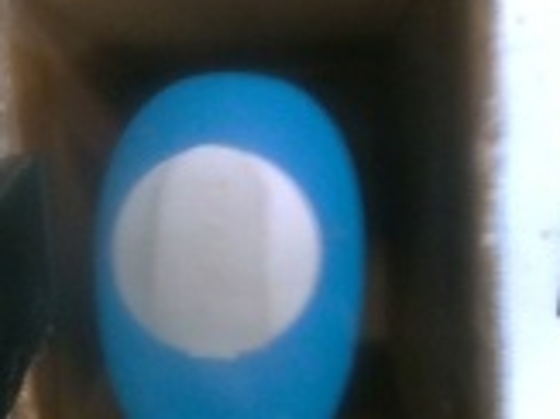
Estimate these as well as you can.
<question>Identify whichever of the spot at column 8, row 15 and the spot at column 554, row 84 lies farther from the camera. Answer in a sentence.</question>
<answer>The spot at column 554, row 84 is farther.</answer>
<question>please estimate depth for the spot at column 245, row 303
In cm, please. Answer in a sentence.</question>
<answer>I'd say 11.5 cm.</answer>
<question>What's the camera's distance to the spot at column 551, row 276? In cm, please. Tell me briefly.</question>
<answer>Depth: 30.7 cm.</answer>
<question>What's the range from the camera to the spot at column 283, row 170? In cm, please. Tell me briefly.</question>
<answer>11.7 cm or so.</answer>
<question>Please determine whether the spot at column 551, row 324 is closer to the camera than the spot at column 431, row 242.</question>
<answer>no</answer>
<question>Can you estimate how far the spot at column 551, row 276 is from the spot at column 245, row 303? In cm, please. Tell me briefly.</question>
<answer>About 22.4 cm, straight-line.</answer>
